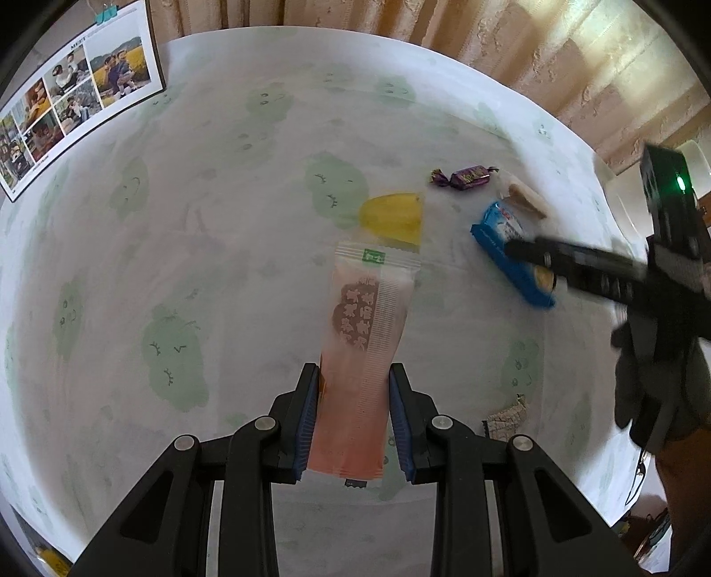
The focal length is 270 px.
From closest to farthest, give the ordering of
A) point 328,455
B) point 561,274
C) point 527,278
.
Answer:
1. point 328,455
2. point 561,274
3. point 527,278

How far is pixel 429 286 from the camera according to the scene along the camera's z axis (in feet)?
0.61

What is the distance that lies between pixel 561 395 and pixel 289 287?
0.26 meters

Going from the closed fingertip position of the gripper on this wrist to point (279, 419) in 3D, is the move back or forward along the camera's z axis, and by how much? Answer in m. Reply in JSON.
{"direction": "back", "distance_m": 0.049}

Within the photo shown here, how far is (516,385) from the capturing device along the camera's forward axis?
18.5 cm

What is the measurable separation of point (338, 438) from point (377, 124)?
0.24 m

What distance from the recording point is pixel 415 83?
9.41 inches

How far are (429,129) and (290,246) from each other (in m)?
0.18

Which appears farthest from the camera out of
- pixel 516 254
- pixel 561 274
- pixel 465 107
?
pixel 465 107

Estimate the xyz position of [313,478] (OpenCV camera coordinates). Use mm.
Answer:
(-26, 112, 145)

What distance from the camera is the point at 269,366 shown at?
0.512ft

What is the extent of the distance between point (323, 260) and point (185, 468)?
14.5 centimetres

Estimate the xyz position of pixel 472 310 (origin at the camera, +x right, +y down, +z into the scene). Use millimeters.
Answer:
(87, 7, 190)

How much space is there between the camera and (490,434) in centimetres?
17.2

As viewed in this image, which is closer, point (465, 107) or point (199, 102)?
point (199, 102)

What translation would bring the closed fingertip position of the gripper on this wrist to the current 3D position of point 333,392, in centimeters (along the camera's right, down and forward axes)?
(-0.9, 0.4, -1.8)

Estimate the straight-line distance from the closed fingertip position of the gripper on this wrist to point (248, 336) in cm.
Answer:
7.1

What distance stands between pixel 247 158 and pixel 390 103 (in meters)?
0.15

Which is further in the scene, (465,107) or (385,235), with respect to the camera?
(465,107)

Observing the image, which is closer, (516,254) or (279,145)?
(516,254)

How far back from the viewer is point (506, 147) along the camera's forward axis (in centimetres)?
24.5

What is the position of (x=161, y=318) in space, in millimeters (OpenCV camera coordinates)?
(-127, 11, 147)

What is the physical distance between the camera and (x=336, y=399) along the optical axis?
0.369 ft

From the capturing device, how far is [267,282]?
16.6cm

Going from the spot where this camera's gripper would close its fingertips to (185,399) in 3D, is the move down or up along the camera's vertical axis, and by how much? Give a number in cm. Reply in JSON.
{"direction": "down", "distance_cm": 2.7}

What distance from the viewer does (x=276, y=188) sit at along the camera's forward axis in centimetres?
18.1

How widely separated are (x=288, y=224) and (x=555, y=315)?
24.5cm
